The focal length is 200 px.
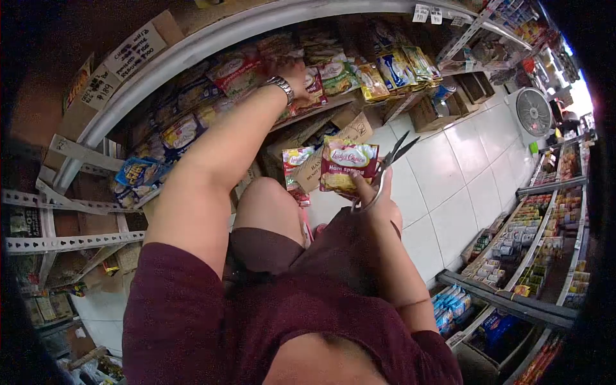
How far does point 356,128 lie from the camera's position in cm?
58.3

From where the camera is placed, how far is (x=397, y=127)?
98.5 centimetres

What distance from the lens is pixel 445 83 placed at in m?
0.726

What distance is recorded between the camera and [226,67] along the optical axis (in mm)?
354

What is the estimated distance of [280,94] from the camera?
30.0 centimetres

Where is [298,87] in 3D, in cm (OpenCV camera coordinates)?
(-0.8, -20.1, 35.2)

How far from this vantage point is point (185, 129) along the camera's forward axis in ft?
1.290

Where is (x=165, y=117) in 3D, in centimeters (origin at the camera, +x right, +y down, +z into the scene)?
(-32.8, -17.2, 36.3)

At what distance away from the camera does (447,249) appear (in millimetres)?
901

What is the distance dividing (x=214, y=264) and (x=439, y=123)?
1297 millimetres

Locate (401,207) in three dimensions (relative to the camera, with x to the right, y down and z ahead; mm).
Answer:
(548, 102, 985)

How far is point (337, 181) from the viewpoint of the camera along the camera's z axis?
38.3 centimetres

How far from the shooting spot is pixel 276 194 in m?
0.500
